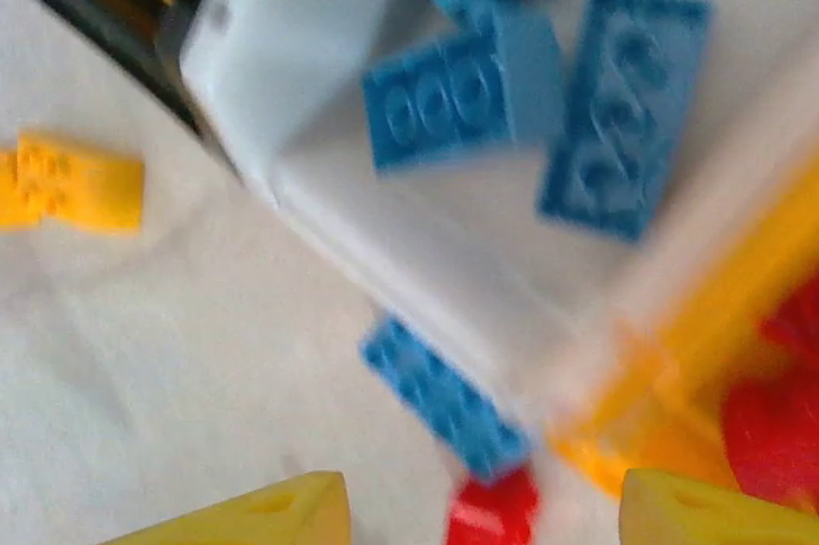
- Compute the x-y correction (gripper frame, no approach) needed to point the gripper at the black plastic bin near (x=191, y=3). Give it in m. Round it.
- Left by 0.07 meters / up by 0.07 meters.
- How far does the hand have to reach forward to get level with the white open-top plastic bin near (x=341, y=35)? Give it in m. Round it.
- 0.11 meters.
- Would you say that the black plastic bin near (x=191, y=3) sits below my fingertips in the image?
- No.
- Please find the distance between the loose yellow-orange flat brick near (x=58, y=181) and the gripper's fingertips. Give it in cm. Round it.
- 24 centimeters.
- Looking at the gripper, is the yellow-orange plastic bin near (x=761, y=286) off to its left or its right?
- Right.
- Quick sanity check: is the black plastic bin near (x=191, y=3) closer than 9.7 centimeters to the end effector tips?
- No.
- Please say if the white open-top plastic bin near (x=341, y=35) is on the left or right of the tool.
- Left.
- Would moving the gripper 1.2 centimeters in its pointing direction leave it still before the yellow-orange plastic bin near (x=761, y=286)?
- Yes.
